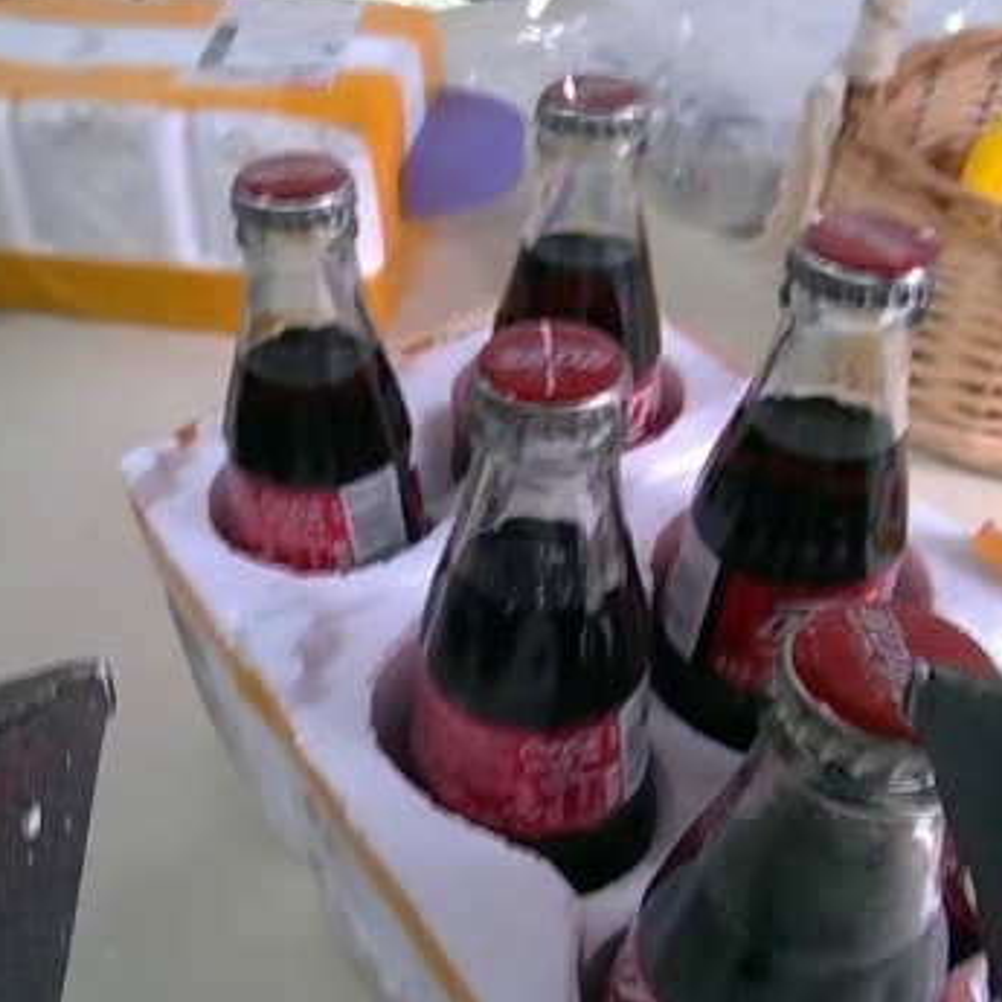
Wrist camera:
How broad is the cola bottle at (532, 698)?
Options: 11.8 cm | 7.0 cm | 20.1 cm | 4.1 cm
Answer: 4.1 cm
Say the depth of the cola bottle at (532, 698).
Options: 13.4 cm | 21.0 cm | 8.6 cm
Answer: 21.0 cm
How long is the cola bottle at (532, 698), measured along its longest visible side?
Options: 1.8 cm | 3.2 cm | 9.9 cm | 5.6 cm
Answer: 9.9 cm
